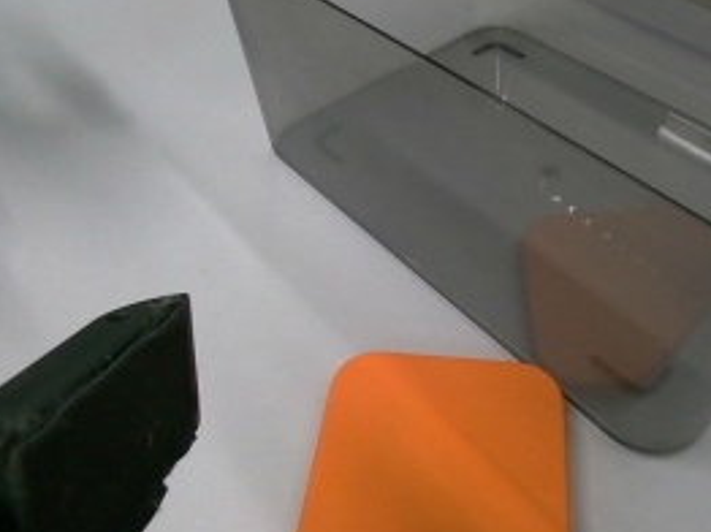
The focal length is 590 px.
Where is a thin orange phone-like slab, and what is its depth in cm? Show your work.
Location: (438, 517)
Opposite edges: (313, 473), (565, 473)
Size in pixels = 565 - 313 = 252 px
Physical size ≈ 7.3 cm
Distance from the camera = focal length * physical size / size in pixels = 590 * 7.3 / 252 = 17.1 cm
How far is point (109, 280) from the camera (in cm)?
23.4
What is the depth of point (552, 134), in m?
0.129
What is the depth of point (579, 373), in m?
0.177
